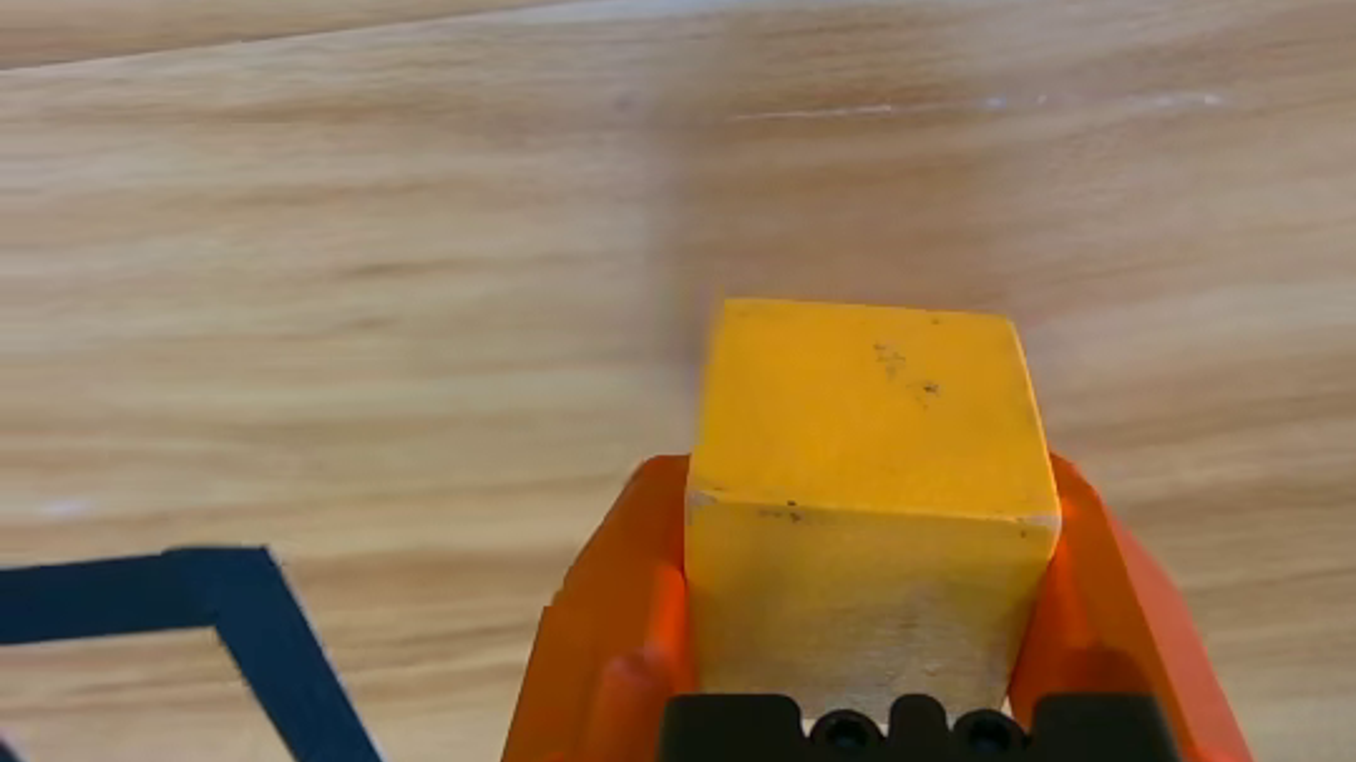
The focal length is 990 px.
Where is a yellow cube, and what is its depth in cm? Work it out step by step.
Position in the image: (874, 519)
Edges: (687, 501), (1058, 525)
Span in the image = √((1058 − 687)² + (525 − 501)²) = 372 px
Real span ≈ 4.2 cm
Distance from the camera = focal length × real span ÷ span in the image = 990 × 4.2 ÷ 372 = 11.2 cm
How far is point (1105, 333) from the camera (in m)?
0.159
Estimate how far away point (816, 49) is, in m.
0.135
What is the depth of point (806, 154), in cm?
14.3
